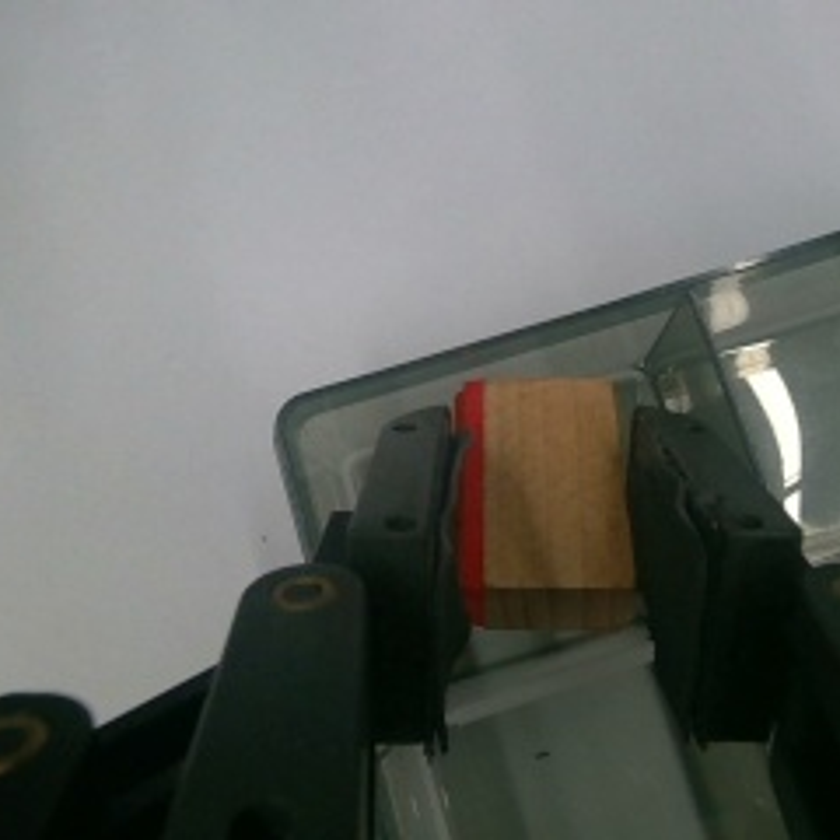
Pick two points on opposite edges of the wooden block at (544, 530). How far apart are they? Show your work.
True size ≈ 3.0 cm
Opposite edges: (538, 383), (549, 628)
Size in the image = √((549 − 538)² + (628 − 383)²) = 245 px
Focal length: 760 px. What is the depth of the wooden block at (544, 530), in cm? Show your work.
Distance = focal length × true size / size in the image = 760 × 3.0 / 245 = 9.3 cm
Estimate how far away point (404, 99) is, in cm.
16.9
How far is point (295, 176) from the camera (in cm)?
16.6
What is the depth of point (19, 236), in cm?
16.5
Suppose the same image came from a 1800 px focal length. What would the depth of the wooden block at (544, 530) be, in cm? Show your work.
Distance = focal length × true size / size in the image = 1800 × 3.0 / 245 = 22.0 cm
